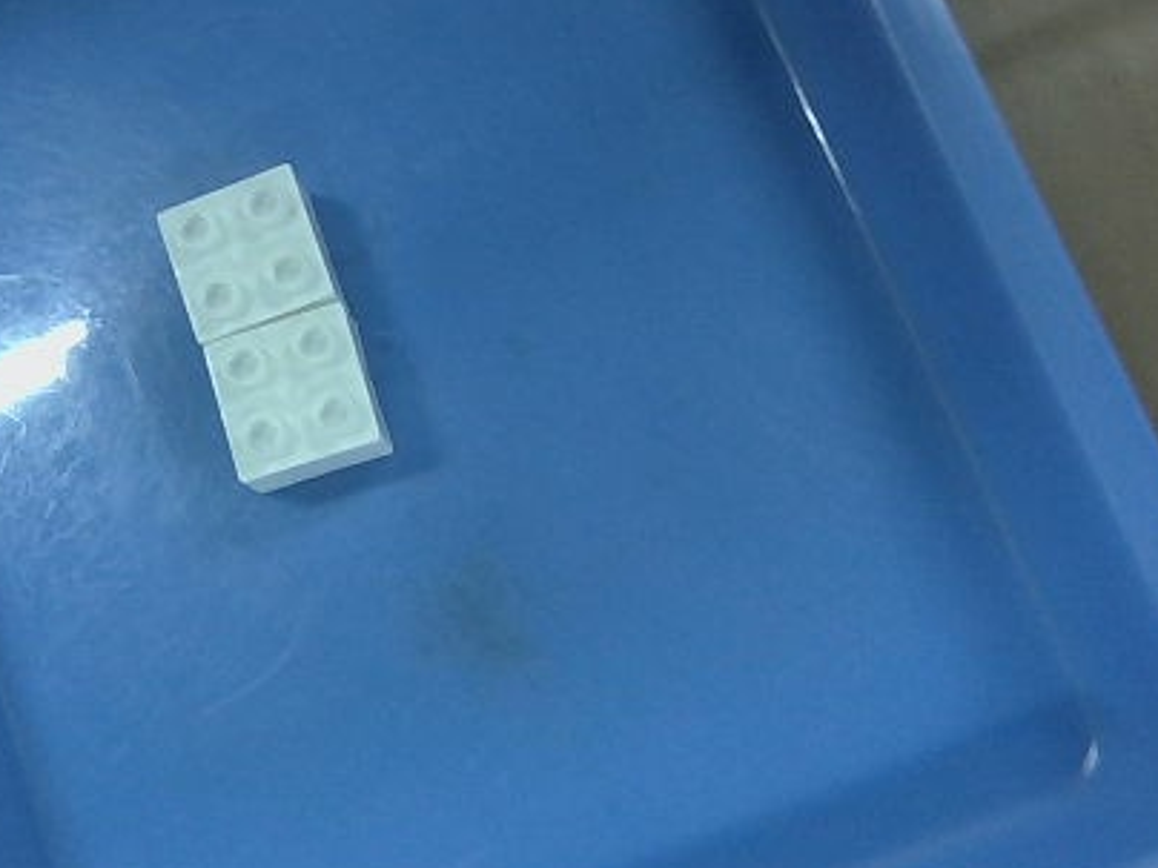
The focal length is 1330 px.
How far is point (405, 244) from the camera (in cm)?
30.8
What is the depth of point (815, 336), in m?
0.292
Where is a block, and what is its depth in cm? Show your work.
Location: (296, 405)
Edge pixels: (271, 323), (318, 473)
Size in the image = √((318 − 271)² + (473 − 323)²) = 157 px
True size ≈ 3.4 cm
Depth = focal length × true size ÷ size in the image = 1330 × 3.4 ÷ 157 = 28.8 cm
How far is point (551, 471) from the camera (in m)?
0.295
